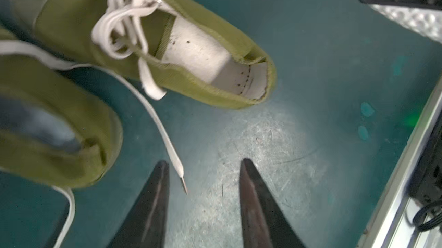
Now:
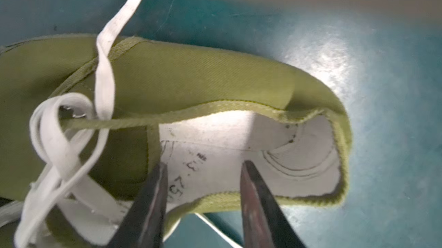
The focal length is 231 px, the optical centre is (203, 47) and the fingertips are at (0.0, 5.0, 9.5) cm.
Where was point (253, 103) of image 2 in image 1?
[229, 43]
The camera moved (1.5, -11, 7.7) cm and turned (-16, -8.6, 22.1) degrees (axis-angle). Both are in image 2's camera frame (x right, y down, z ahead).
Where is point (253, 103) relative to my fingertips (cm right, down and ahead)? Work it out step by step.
In image 1: (229, 43)
Lens distortion: small
Without the rotation = (229, 43) rotated by (16, 8.6, -22.1) degrees = (250, -41)
Parallax in y = -41 - 103 = -144 px
Pixels from centre = -41 - 47 = -88 px
Depth = (focal length × move down - pixels from centre × move ahead) / parallax = (231 × (-11) - (-88) × 7.7) / (-144) = (-2541 - (-677.6)) / (-144) = -1863.4 / (-144) = 12.9 cm
Right of the camera ≈ 2.8 cm
Down from the camera ≈ 2.9 cm
Offset = (right, down, depth) - fingertips = (2.8, 2.9, 12.9) - (0.0, 5.0, 9.5) = (2.8, -2.1, 3.4) cm
Would closing now pinch that exact spot? no
